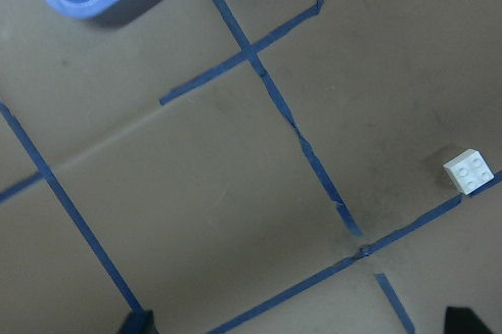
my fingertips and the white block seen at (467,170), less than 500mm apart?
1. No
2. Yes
2. Yes
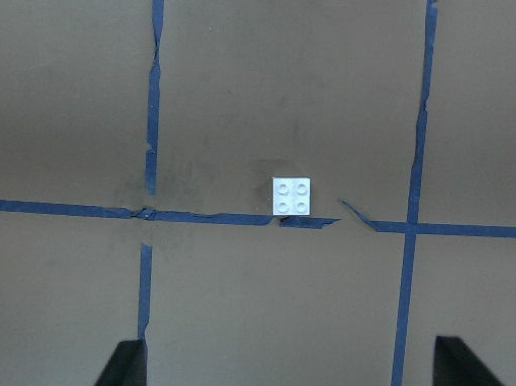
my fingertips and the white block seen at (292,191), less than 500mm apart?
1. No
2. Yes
2. Yes
